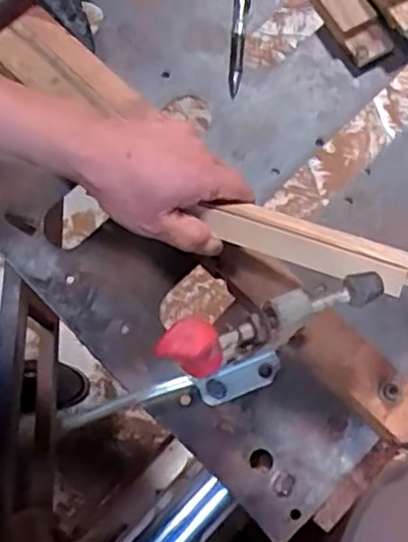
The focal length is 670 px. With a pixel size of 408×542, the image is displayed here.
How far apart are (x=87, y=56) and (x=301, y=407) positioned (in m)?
0.35

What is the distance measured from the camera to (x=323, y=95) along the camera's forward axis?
24.12 inches

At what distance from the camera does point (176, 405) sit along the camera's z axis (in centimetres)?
54.1

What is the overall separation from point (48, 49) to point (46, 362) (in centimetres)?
59.2

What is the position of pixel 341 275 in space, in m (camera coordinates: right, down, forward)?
(0.094, 0.003, 0.461)

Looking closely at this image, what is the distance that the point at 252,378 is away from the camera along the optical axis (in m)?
0.55

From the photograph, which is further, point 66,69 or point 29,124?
point 66,69

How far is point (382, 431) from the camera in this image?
1.713 ft

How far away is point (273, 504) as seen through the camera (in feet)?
1.73

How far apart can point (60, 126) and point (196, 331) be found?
201 mm

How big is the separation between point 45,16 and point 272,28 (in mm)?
1058

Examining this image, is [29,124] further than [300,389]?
No

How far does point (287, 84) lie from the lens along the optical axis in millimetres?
619

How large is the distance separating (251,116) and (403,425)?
29.8 cm

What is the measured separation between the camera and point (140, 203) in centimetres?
46.0

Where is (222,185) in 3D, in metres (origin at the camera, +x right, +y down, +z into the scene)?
(0.013, -0.062, 0.481)

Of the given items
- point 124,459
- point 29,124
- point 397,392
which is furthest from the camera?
point 124,459

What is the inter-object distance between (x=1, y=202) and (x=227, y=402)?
0.833 feet

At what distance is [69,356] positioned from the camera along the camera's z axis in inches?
51.03

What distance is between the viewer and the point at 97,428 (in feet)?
4.25

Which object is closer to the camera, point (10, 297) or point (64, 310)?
point (64, 310)

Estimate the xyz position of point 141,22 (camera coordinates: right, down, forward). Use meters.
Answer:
(-0.060, -0.237, 0.628)

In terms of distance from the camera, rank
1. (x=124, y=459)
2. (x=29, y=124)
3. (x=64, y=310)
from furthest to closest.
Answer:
(x=124, y=459) > (x=64, y=310) > (x=29, y=124)
